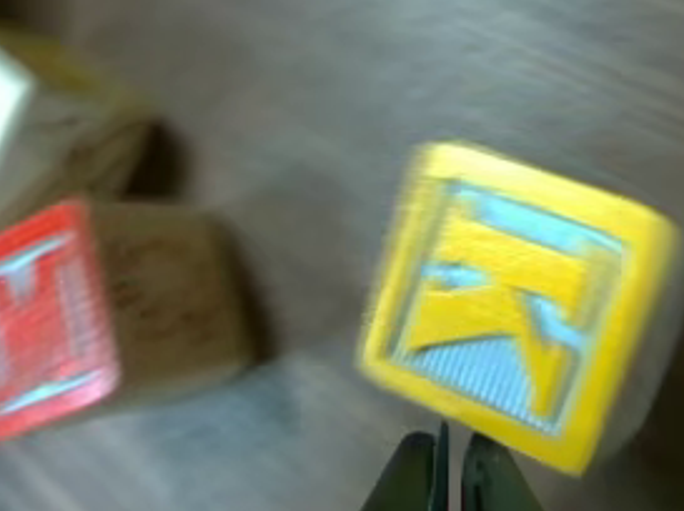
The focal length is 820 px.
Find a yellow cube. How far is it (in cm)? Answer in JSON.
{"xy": [524, 316], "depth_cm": 8.8}
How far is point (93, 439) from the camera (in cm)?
15.3
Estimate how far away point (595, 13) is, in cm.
12.0
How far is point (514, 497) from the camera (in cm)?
7.5
